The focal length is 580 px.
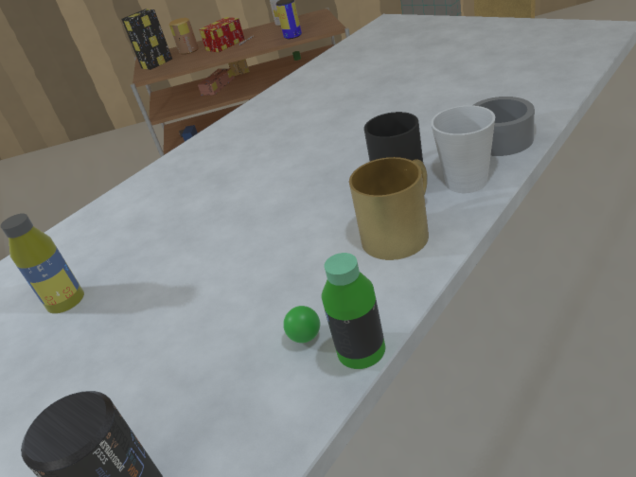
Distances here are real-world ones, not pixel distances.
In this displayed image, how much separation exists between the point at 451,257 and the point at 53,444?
440 millimetres

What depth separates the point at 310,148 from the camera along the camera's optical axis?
3.128ft

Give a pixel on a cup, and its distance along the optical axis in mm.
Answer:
(464, 149), 711 mm

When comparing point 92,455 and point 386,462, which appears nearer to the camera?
point 92,455

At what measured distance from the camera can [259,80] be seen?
2.176 m

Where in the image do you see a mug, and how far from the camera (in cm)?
(394,214), 64.3 cm

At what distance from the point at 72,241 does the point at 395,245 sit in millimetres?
492

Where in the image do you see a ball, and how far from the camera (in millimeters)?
(301, 324), 583 millimeters

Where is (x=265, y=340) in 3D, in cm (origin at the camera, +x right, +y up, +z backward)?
(-5.6, -10.9, -62.2)

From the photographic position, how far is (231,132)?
106.3 centimetres

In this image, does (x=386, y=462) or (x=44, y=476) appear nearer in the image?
(x=44, y=476)

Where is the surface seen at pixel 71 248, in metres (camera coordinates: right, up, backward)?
(-0.355, -0.014, -0.854)

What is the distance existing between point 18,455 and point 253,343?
0.798 feet

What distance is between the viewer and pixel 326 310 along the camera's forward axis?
0.534 m

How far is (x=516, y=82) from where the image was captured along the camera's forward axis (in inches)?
39.16

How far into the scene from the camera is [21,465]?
56.0cm

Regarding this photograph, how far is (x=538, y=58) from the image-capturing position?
1.058 m

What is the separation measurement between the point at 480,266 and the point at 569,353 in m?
0.461

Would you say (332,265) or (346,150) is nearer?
(332,265)

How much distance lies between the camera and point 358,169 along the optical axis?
2.252 feet

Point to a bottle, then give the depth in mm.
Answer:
(352, 313), 518 mm
